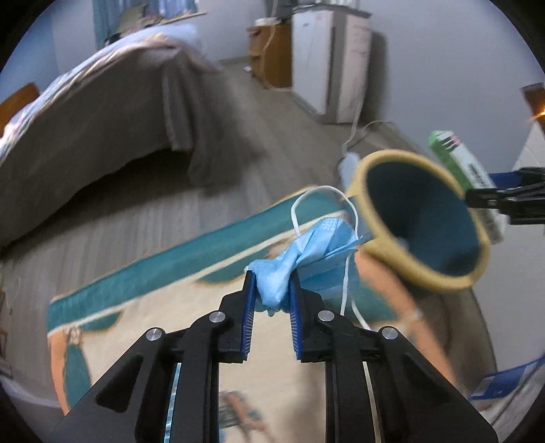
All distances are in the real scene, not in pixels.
Could you work out the distance between the spot at (x=243, y=155) and the spot at (x=415, y=225)? about 616 millimeters
I'd like the distance from the camera to the spot at (x=134, y=74). about 361 millimeters
Given the spot at (x=243, y=155) and the spot at (x=194, y=62), return the one closer to the camera. the spot at (x=194, y=62)
Compute the depth of the spot at (x=236, y=260) in camera coordinates. about 225 millimeters
Could you tell me how far apart the spot at (x=129, y=338) and the spot at (x=134, y=74) really are? about 606 millimeters
Distance, the spot at (x=236, y=260) to the spot at (x=194, y=62)? about 589 millimeters
The spot at (x=415, y=225) further away than the spot at (x=129, y=338)? Return a boolean. true
